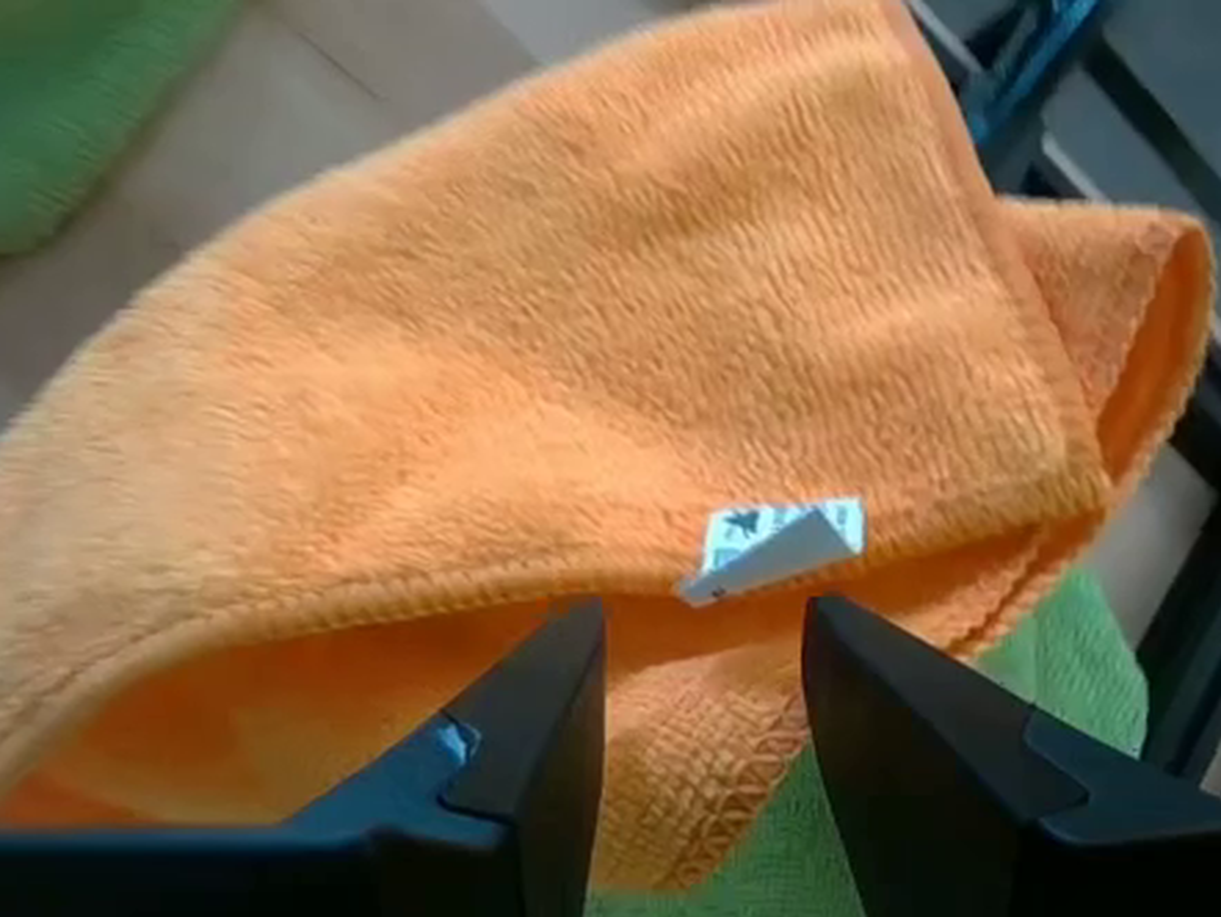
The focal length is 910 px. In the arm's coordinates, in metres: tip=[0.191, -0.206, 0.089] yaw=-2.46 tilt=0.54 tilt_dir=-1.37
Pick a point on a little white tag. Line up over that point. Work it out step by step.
Little white tag: pixel (769, 542)
Where the gripper would land: (715, 645)
Error right in the image ≈ 0.008 m
Error up in the image ≈ 0.013 m
Image right, in the arm's axes = (cos(yaw), sin(yaw)) = (cos(-2.46), sin(-2.46)) = (-0.777, -0.630)
Image up, in the arm's axes = (-sin(yaw), cos(yaw)) = (0.630, -0.777)
Move = error right × image right + error up × image up = 0.008 × (-0.777, -0.630) + 0.013 × (0.630, -0.777) = (0.002, -0.015) m
Target = tip + move = (0.191, -0.206) + (0.002, -0.015) = (0.193, -0.221) m
Length of the move = √(0.002² + (-0.015)²) = 0.015 m
Lined up before the move (within 0.02 m)? 0.015 < 0.02, so yes
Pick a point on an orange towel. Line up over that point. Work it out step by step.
Orange towel: pixel (564, 415)
Where the gripper would land: (715, 645)
Error right in the image ≈ -0.014 m
Error up in the image ≈ 0.034 m
Image right, in the arm's axes = (cos(yaw), sin(yaw)) = (cos(-2.46), sin(-2.46)) = (-0.777, -0.630)
Image up, in the arm's axes = (-sin(yaw), cos(yaw)) = (0.630, -0.777)
Move = error right × image right + error up × image up = -0.014 × (-0.777, -0.630) + 0.034 × (0.630, -0.777) = (0.032, -0.018) m
Target = tip + move = (0.191, -0.206) + (0.032, -0.018) = (0.223, -0.224) m
Length of the move = √(0.032² + (-0.018)²) = 0.037 m
Lined up before the move (within 0.02 m)? 0.037 ≥ 0.02, so no
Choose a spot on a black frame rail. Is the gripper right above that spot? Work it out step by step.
Black frame rail: pixel (1200, 597)
Where the gripper would land: (715, 645)
Error right in the image ≈ 0.181 m
Error up in the image ≈ 0.006 m
Image right, in the arm's axes = (cos(yaw), sin(yaw)) = (cos(-2.46), sin(-2.46)) = (-0.777, -0.630)
Image up, in the arm's axes = (-sin(yaw), cos(yaw)) = (0.630, -0.777)
Move = error right × image right + error up × image up = 0.181 × (-0.777, -0.630) + 0.006 × (0.630, -0.777) = (-0.137, -0.119) m
Target = tip + move = (0.191, -0.206) + (-0.137, -0.119) = (0.054, -0.325) m
Length of the move = √((-0.137)² + (-0.119)²) = 0.181 m
Lined up (within 0.02 m)? 0.181 ≥ 0.02, so no
